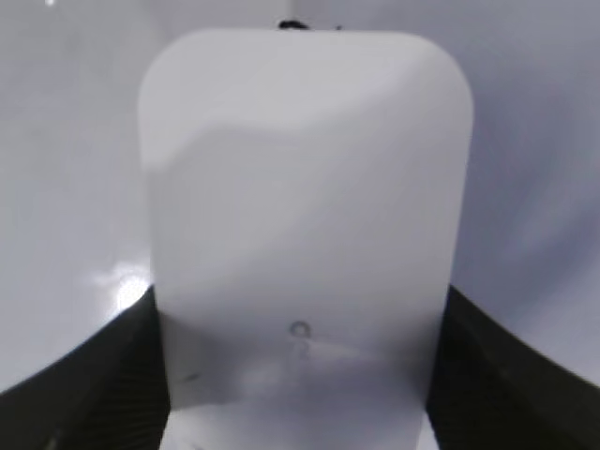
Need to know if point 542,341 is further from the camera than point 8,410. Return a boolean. True
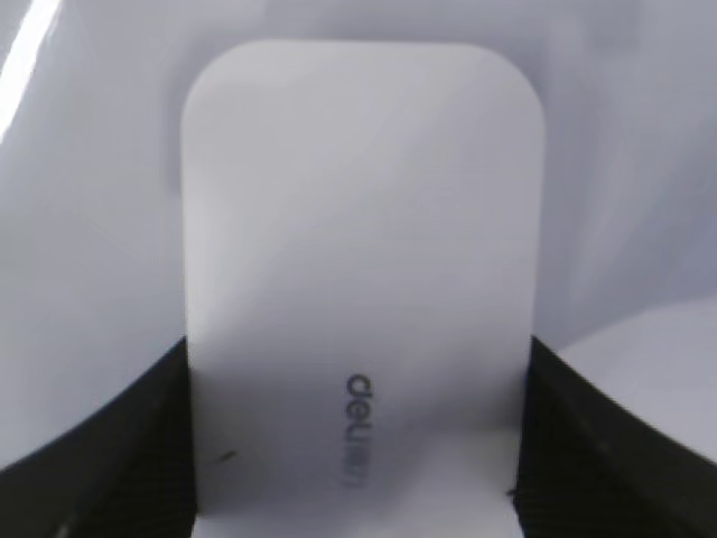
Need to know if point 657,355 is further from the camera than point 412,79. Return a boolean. True
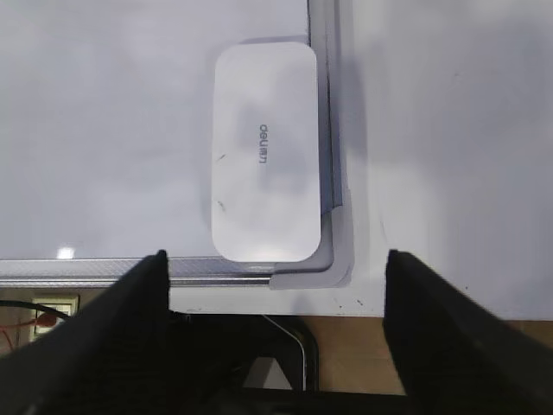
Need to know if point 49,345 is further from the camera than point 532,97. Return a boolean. False
